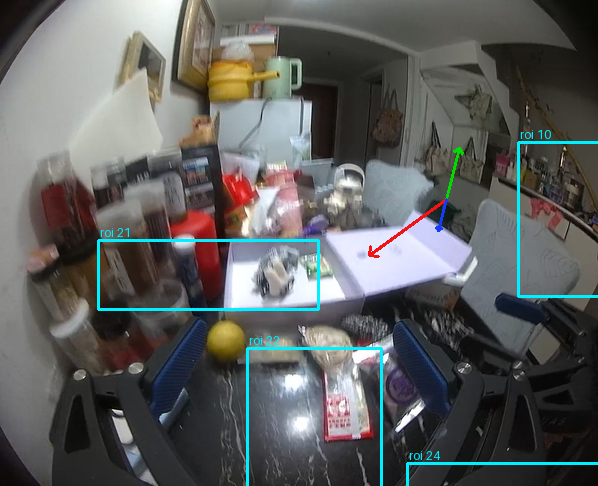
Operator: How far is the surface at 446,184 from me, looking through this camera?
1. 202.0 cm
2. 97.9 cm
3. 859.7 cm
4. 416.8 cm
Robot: 1. 202.0 cm
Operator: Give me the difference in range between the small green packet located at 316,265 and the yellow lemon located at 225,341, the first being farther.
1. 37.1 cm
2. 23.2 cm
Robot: 2. 23.2 cm
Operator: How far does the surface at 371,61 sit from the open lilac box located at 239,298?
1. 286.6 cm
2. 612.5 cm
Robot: 1. 286.6 cm
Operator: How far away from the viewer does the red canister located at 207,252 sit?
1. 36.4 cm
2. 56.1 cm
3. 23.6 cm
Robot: 1. 36.4 cm
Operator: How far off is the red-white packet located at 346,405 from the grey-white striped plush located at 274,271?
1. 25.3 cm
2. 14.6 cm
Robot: 1. 25.3 cm
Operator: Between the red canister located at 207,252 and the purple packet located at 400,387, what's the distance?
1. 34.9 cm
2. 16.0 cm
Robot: 1. 34.9 cm
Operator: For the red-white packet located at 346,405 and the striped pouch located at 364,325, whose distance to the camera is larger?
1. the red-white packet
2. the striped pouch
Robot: 2. the striped pouch
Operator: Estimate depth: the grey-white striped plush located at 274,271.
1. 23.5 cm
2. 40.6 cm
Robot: 2. 40.6 cm
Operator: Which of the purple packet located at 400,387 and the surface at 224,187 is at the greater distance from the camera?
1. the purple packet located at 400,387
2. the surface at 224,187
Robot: 2. the surface at 224,187
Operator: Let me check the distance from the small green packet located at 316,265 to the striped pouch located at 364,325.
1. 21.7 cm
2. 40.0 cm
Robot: 1. 21.7 cm
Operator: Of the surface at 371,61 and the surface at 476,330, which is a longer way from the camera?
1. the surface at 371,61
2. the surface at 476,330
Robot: 1. the surface at 371,61
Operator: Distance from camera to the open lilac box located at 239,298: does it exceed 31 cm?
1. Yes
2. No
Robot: 1. Yes
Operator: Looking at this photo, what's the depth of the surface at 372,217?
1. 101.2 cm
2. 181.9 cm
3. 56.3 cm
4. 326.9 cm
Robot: 3. 56.3 cm
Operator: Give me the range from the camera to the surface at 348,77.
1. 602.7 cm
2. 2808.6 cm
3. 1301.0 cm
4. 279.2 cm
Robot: 4. 279.2 cm
